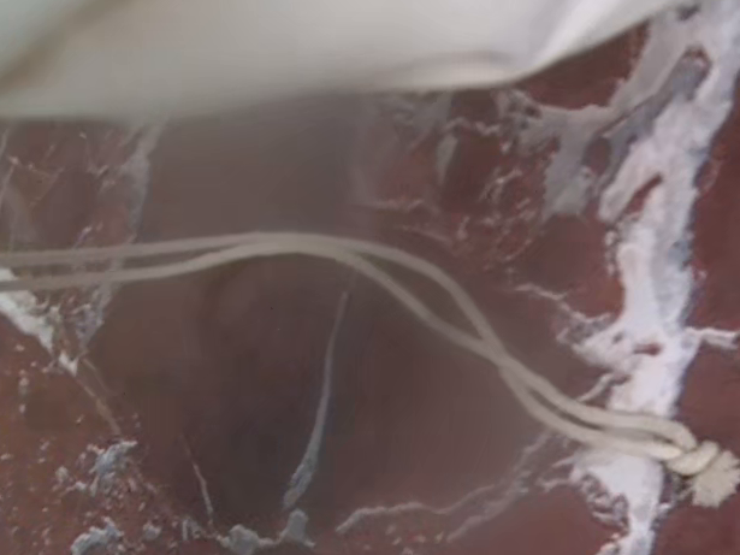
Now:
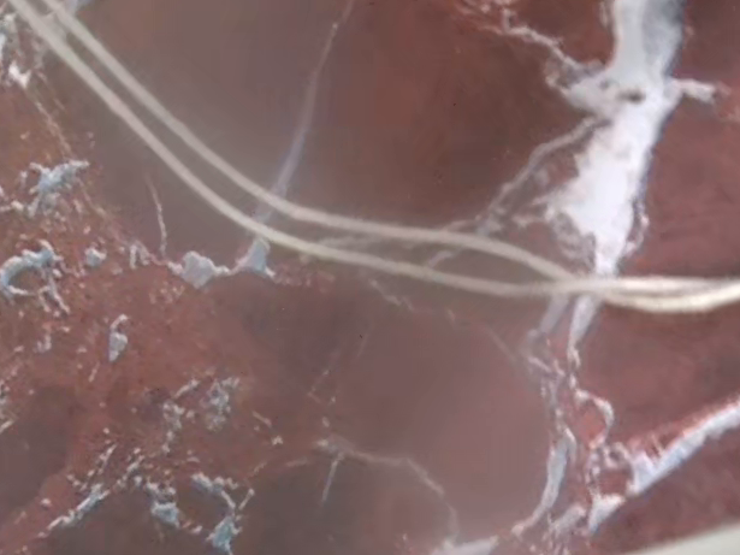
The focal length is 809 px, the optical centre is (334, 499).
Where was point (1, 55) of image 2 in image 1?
[52, 345]
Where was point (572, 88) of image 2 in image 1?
[584, 343]
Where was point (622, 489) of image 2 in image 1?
out of view
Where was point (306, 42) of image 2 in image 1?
[318, 314]
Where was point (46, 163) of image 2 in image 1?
[100, 444]
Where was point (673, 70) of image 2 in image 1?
[689, 318]
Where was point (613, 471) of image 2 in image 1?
out of view
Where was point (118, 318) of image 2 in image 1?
out of view
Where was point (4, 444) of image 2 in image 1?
out of view
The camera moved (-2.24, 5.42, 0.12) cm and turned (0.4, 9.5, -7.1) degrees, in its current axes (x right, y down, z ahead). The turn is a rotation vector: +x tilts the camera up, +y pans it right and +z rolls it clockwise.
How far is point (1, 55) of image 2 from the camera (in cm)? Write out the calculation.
In image 1: (52, 345)
Lens distortion: small, but non-square pixels can throw off triangulation
Depth by eye ~ 19.9 cm
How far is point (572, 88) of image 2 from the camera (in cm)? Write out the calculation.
In image 1: (584, 343)
Lens distortion: small, but non-square pixels can throw off triangulation
Depth by eye ~ 16.1 cm
